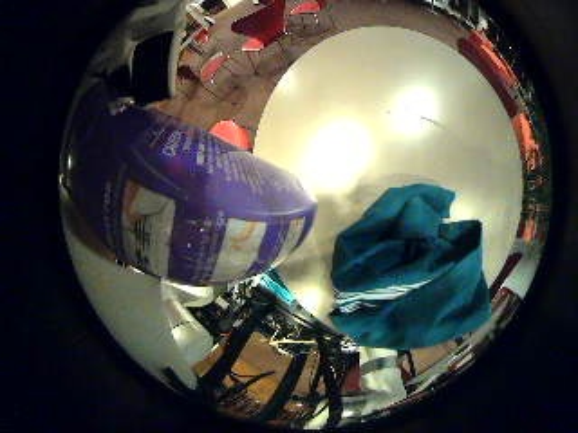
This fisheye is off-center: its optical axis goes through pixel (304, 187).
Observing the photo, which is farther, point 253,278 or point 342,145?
point 253,278

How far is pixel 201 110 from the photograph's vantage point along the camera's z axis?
1.558 m

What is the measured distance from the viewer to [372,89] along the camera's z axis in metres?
0.242

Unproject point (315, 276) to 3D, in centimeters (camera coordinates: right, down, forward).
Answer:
(1.5, 18.8, 22.6)

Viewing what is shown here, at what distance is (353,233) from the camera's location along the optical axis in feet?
0.507

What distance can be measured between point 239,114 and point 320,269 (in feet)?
5.348

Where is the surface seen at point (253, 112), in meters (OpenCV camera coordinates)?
(-0.562, -0.706, 1.278)

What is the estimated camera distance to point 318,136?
0.850 ft

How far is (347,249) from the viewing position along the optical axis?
138 mm

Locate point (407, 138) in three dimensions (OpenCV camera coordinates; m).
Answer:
(0.191, -0.080, 0.215)

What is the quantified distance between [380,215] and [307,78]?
0.335m

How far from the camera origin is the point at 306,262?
235 millimetres

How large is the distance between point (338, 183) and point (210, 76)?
192.2cm

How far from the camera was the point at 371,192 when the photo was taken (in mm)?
222

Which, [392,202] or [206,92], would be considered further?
[206,92]

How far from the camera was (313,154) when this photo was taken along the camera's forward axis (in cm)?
25.7

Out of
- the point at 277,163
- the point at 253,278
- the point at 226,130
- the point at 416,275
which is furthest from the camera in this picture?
the point at 226,130

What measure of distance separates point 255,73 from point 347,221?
1.971 metres

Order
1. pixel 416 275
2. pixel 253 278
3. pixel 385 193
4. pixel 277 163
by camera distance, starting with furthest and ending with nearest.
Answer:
pixel 253 278 > pixel 277 163 > pixel 385 193 > pixel 416 275

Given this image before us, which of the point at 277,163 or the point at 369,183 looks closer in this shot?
the point at 369,183

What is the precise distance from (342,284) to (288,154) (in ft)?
0.774

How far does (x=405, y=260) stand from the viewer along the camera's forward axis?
4.72 inches

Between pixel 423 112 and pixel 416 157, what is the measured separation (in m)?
0.112
